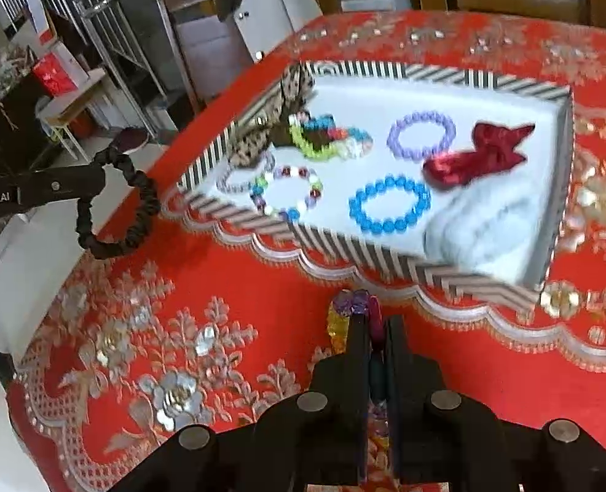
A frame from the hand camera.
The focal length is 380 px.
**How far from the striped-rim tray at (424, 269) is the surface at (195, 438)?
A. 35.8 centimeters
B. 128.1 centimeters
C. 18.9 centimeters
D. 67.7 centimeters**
C. 18.9 centimeters

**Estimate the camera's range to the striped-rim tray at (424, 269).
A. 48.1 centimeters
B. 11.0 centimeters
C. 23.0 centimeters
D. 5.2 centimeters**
C. 23.0 centimeters

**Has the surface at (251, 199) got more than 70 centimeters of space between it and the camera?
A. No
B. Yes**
A. No

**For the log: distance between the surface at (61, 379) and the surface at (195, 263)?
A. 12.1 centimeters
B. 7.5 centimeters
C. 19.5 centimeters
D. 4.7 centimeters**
C. 19.5 centimeters

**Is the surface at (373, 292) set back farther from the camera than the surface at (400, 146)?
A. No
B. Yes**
A. No

